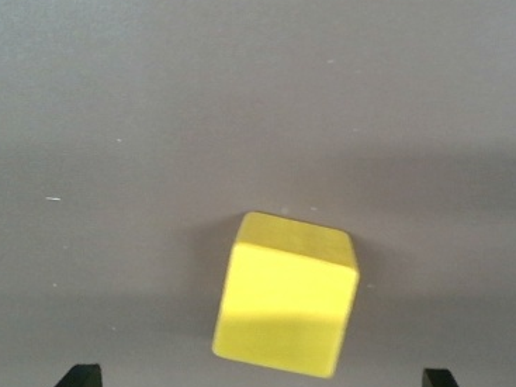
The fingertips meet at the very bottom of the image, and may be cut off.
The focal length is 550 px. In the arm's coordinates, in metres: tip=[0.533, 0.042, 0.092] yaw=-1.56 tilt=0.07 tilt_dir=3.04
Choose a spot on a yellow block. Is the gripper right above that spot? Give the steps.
Yellow block: at (287, 294)
Going straight down, the gripper lands at: (275, 312)
Gap right in the image ≈ 0.005 m
Gap up in the image ≈ 0.008 m
Image right, in the arm's axes = (cos(yaw), sin(yaw)) = (cos(-1.56), sin(-1.56)) = (0.011, -1.000)
Image up, in the arm's axes = (-sin(yaw), cos(yaw)) = (1.000, 0.011)
Move = gap right × image right + gap up × image up = 0.005 × (0.011, -1.000) + 0.008 × (1.000, 0.011) = (0.008, -0.005) m
New position = tip + move = (0.533, 0.042) + (0.008, -0.005) = (0.541, 0.037) m
Distance to move = √(0.008² + (-0.005)²) = 0.009 m
Lined up (within 0.02 m)? 0.009 < 0.02, so yes
